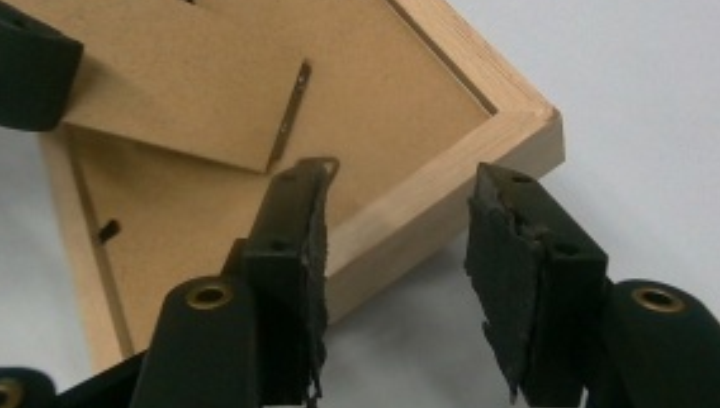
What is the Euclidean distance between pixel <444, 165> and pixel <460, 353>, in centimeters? It comes to 5.9 centimeters.
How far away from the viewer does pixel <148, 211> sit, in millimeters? Looks like 150 millimeters.
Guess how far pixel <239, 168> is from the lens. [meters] Its depth is about 0.143 meters.
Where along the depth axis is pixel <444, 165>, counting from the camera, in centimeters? 12.0 centimeters, roughly.
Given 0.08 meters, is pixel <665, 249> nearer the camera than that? No
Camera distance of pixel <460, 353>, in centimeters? Roughly 15.1 centimeters.
